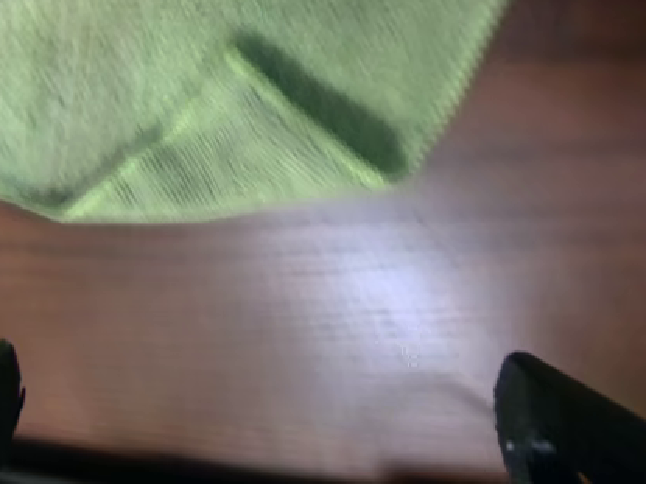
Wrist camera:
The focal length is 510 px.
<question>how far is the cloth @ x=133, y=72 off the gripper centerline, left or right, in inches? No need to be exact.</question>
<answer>Just about 2 inches to the left.</answer>
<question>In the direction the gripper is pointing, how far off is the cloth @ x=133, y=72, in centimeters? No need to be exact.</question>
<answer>12 centimeters forward.</answer>
